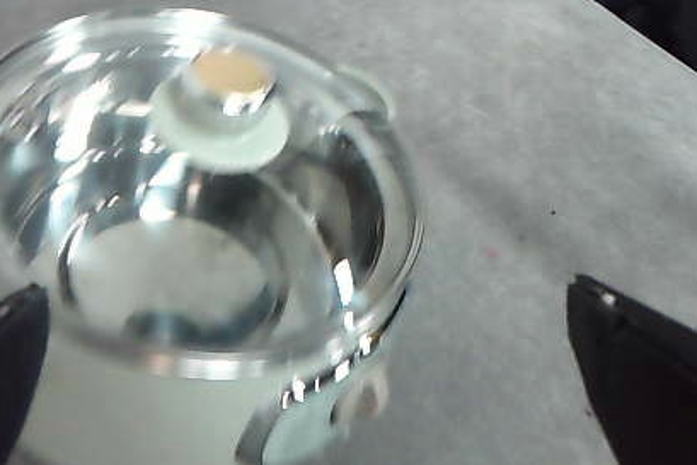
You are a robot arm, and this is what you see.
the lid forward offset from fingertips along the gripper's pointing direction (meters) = 0.353
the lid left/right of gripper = left
